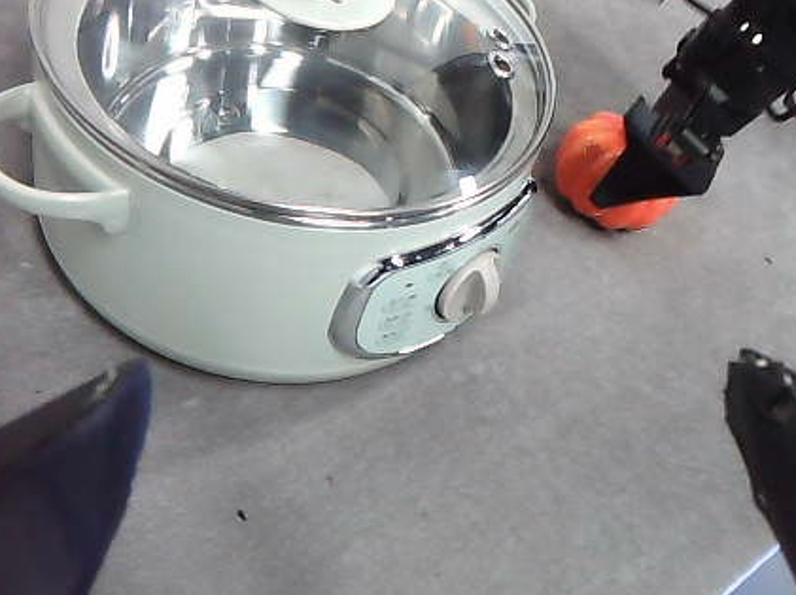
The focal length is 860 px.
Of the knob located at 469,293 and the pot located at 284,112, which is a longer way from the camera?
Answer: The farther one is the pot.
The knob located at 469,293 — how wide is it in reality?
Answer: I'd put it at 3.5 cm.
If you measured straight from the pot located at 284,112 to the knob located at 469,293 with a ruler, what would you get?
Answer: My estimate is 20.2 cm.
